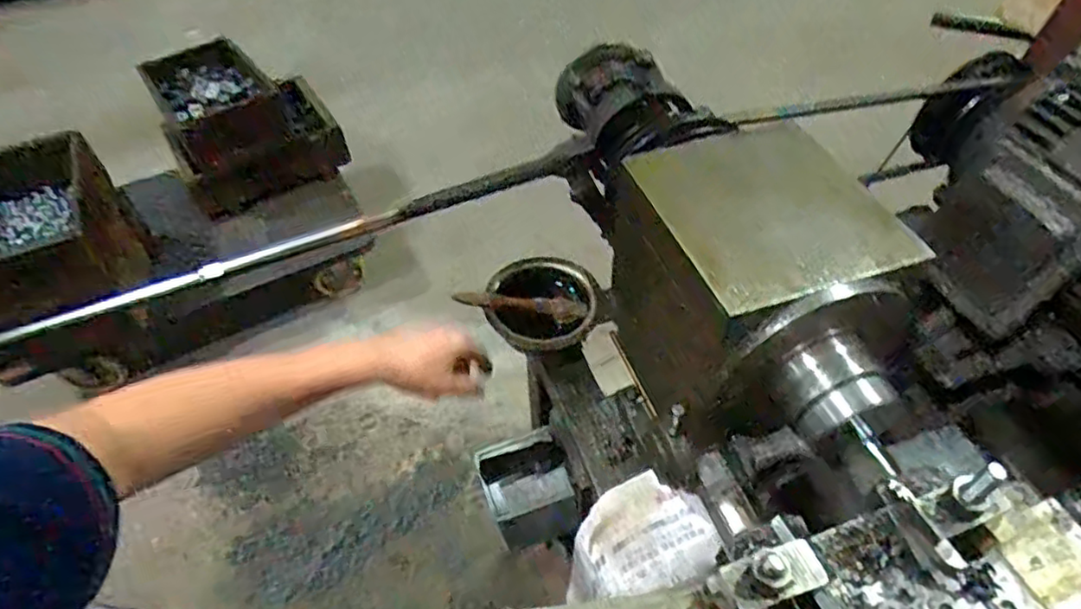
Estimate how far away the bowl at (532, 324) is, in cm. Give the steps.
Edge pixels: (482, 309), (600, 309)
True size ≈ 13.5 cm
Size in the image = 600 − 482 = 118 px
Focal length ≈ 640 px
Depth = focal length × true size / size in the image = 640 × 13.5 / 118 = 73.2 cm
